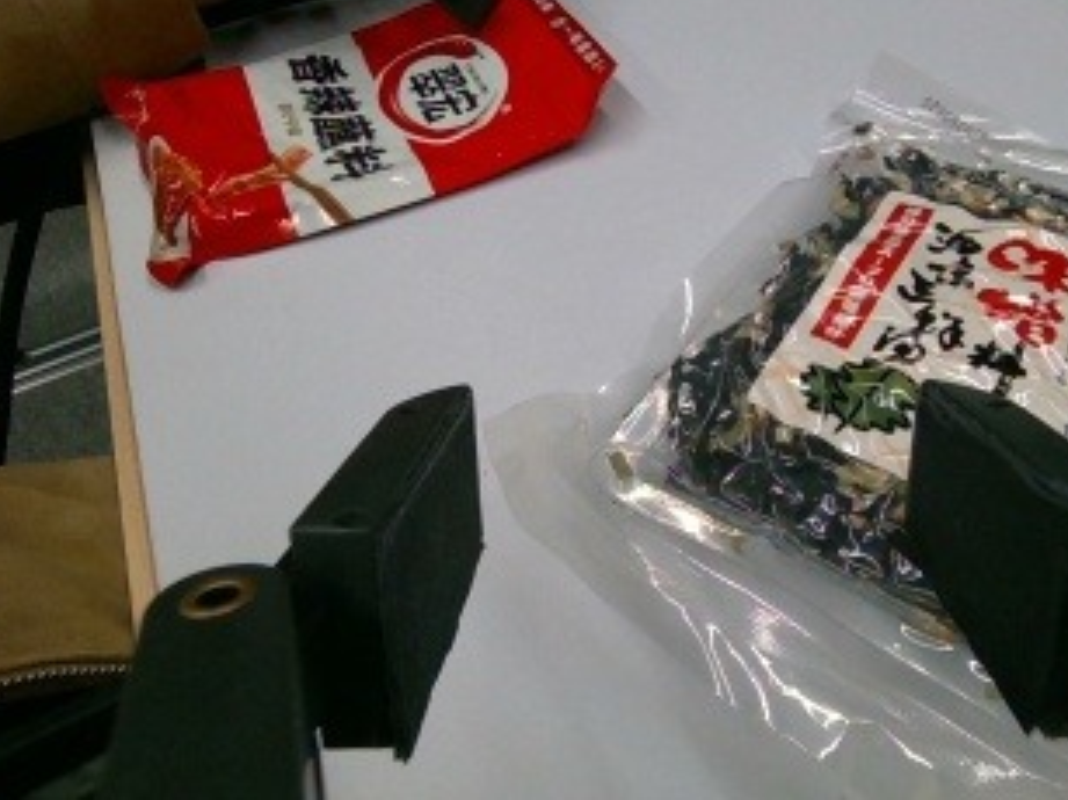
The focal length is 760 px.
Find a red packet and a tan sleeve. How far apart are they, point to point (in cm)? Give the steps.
Red packet: at (297, 144), depth ≈ 33.6 cm
Tan sleeve: at (12, 29), depth ≈ 33.6 cm
Difference across the image ≈ 13.8 cm
Depth difference = 33.6 − 33.6 = 0.0 cm
Straight-line distance = √(difference across the image² + depth difference²) = √(13.8² + 0.0²) = 13.8 cm
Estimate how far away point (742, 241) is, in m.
0.28
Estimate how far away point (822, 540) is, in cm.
20.3
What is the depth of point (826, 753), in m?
0.18
